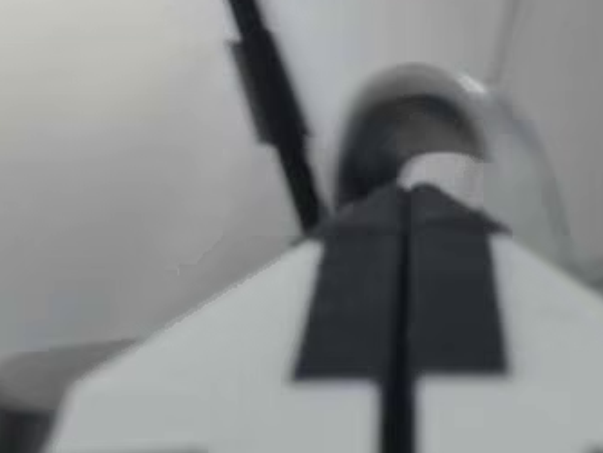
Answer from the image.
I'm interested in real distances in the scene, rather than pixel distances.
**Question:** Based on this photo, what's the distance between the spot at [545, 37] and the spot at [515, 212]?
**Answer:** About 0.304 m

**Question:** Depth estimate for the spot at [47, 49], please.
**Answer:** About 0.845 m

**Question:** Estimate the distance from the camera to the spot at [163, 42].
**Answer:** About 0.852 m

**Question:** depth of the spot at [111, 60]
**Answer:** About 0.850 m

**Question:** I'm wondering how far the spot at [47, 49] is from the spot at [111, 180].
**Answer:** About 0.104 m

**Question:** For the log: distance between the spot at [163, 42] and the spot at [111, 60]?
**Answer:** About 0.040 m

**Question:** How far is the spot at [317, 96] from where the picture was taken?
**Answer:** About 0.765 m

**Question:** depth of the spot at [545, 37]
**Answer:** About 0.506 m

